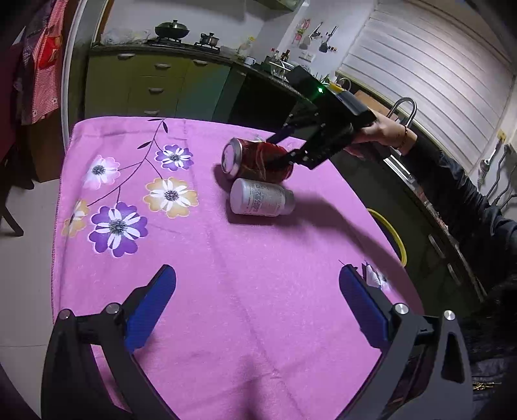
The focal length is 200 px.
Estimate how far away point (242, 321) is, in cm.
17.5
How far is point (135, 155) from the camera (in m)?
0.264
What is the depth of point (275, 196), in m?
0.262
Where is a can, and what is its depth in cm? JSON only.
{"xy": [245, 158], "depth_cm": 28.1}
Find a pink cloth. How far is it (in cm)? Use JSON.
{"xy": [257, 333], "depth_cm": 17.2}
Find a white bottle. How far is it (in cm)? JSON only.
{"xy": [250, 197], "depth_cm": 24.6}
